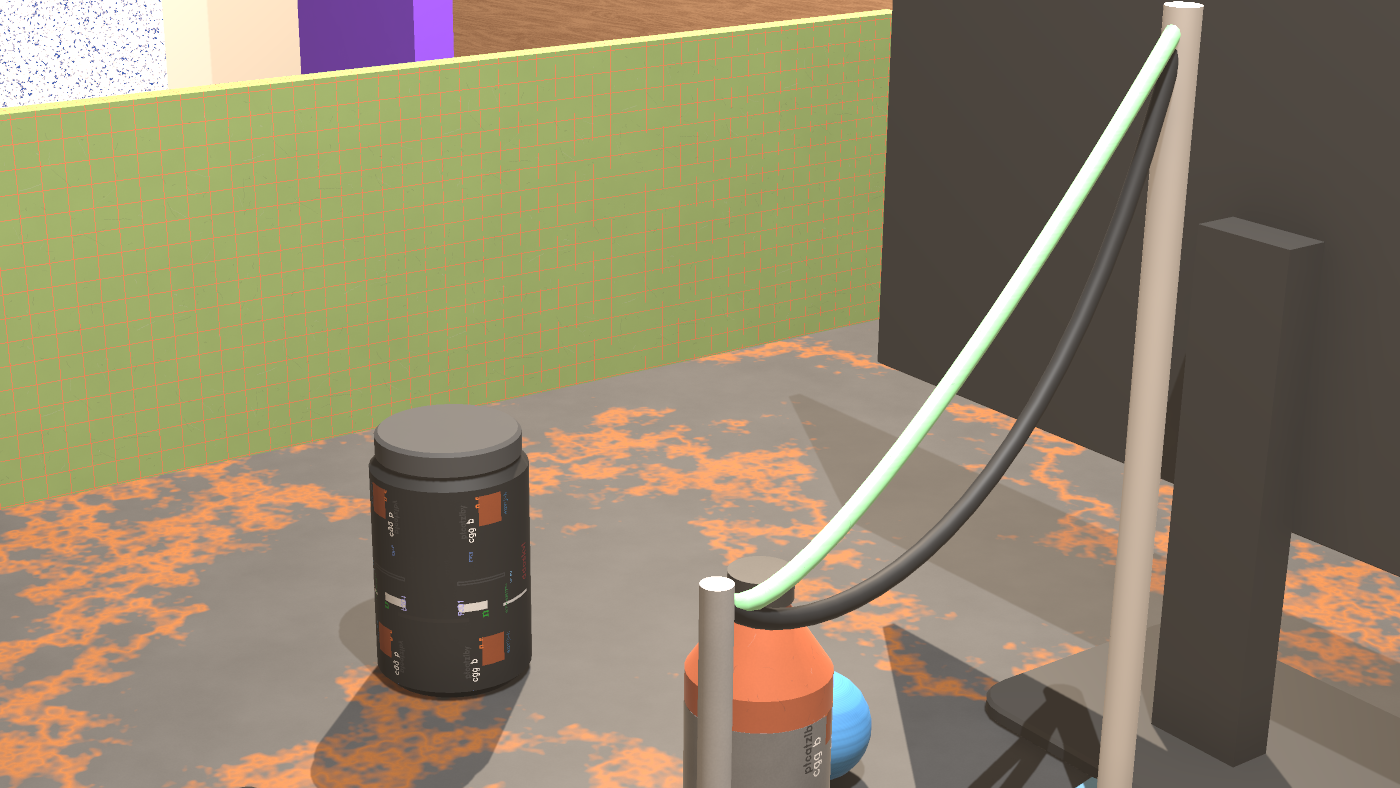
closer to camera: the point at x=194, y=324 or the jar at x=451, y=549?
the jar at x=451, y=549
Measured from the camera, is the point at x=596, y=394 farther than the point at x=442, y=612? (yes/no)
yes
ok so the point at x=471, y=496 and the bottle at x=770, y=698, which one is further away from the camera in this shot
the point at x=471, y=496
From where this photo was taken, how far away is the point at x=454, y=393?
65.4 inches
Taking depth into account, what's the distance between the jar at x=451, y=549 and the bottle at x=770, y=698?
10.1 inches
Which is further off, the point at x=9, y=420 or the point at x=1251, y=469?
the point at x=9, y=420
